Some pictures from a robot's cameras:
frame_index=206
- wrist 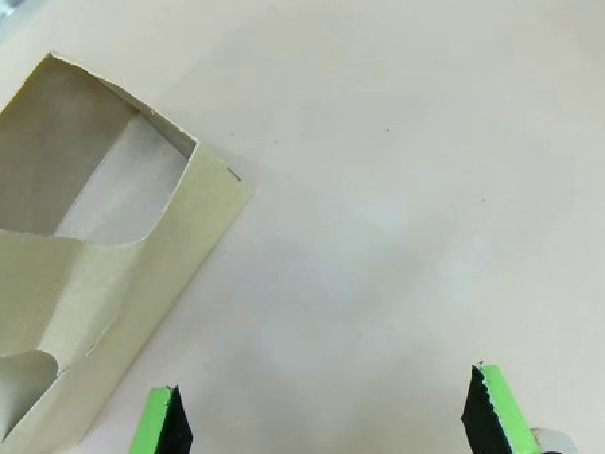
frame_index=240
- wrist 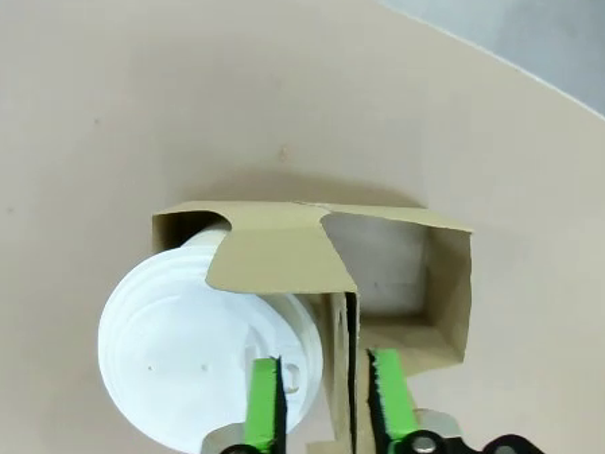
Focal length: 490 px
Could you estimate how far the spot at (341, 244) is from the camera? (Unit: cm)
35.3 cm

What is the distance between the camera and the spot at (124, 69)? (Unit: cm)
33.4 cm

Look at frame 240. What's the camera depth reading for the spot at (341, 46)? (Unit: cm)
33.9 cm

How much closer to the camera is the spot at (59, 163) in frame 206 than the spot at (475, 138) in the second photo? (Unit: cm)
11.4 cm

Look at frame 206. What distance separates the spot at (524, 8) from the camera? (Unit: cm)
24.5 cm

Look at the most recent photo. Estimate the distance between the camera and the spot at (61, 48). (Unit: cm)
33.0 cm

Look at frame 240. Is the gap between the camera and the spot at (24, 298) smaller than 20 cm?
no

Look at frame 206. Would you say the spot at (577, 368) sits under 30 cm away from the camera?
yes

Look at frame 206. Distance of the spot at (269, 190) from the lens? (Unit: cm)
25.1 cm

